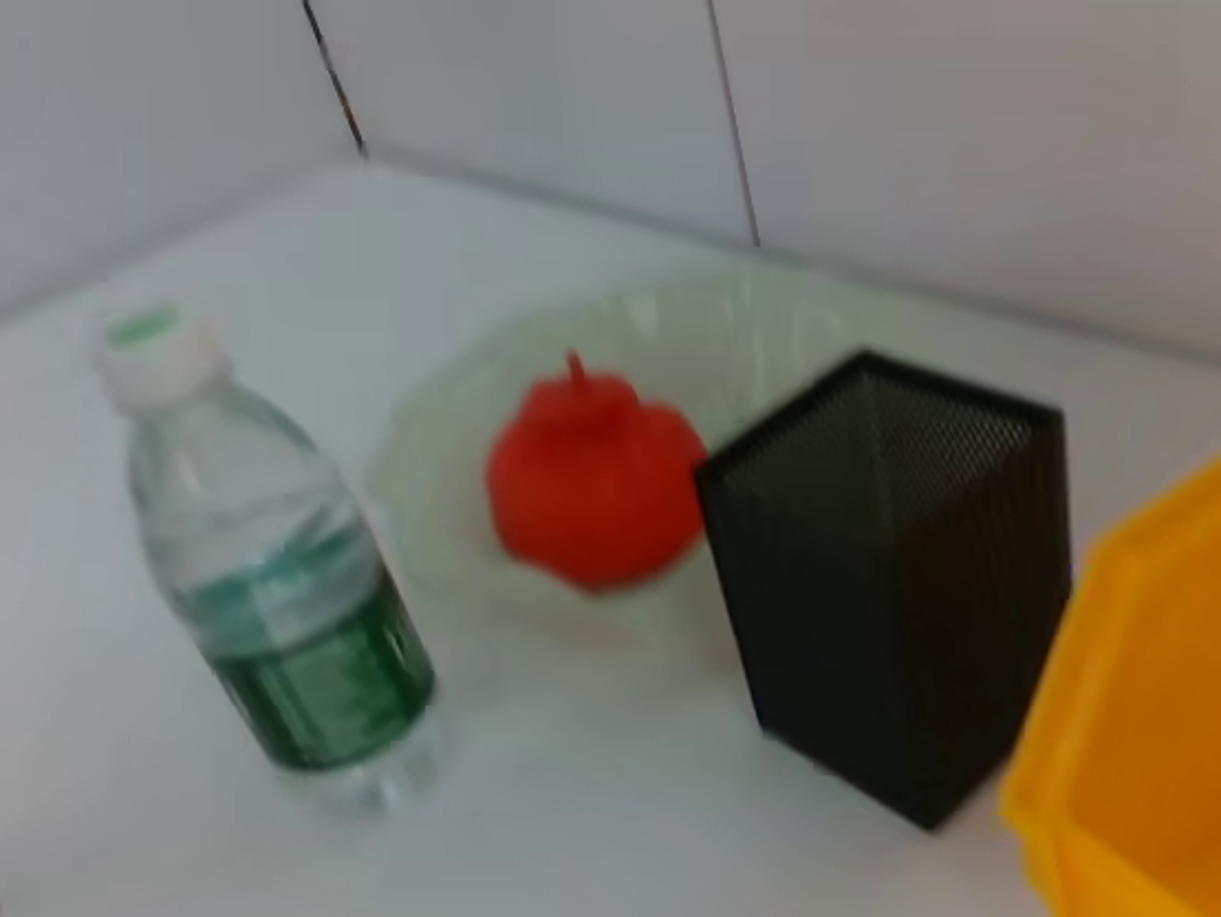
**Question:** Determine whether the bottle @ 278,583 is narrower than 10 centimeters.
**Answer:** Yes.

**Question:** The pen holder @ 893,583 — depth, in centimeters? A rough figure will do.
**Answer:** 32 centimeters.

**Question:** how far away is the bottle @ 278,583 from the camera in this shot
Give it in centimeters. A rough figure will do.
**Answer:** 38 centimeters.

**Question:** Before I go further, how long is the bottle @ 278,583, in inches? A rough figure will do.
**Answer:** 6 inches.

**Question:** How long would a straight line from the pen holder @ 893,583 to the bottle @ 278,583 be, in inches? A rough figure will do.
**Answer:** 7 inches.

